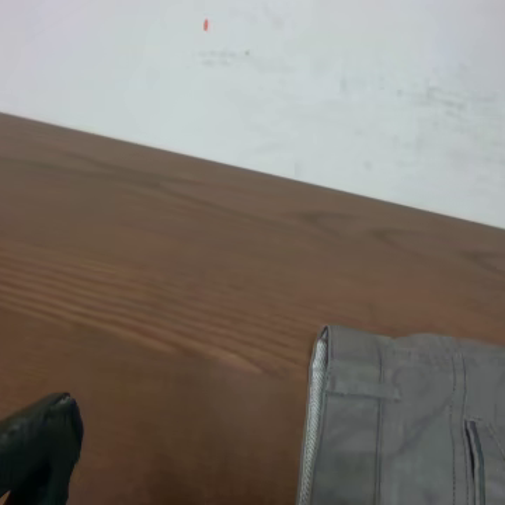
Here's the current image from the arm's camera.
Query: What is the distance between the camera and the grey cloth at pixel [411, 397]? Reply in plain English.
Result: The depth is 12.7 inches.
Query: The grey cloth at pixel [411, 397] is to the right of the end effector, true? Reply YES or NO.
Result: YES
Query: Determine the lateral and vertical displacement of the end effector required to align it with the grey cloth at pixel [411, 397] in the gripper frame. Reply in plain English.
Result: Move 3.2 inches to the right and 6.4 inches down.
